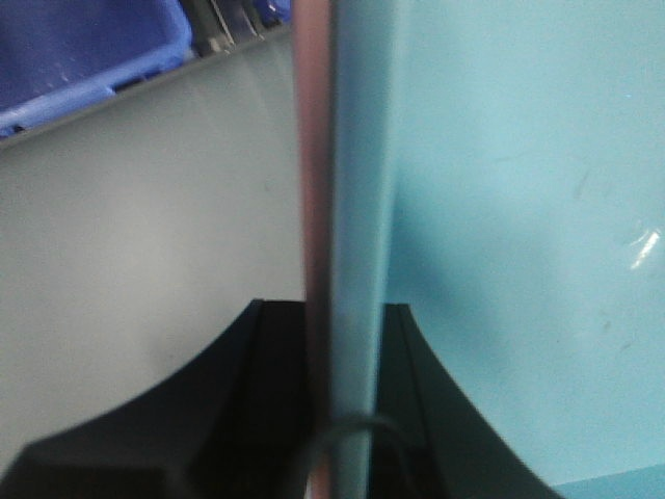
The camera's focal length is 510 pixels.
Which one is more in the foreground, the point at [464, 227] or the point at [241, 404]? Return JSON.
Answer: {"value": "point at [241, 404]"}
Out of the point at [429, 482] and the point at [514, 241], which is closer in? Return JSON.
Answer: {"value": "point at [429, 482]"}
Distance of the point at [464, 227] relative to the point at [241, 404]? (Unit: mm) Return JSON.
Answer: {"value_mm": 183}
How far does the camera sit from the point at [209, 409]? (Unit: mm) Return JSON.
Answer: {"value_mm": 71}
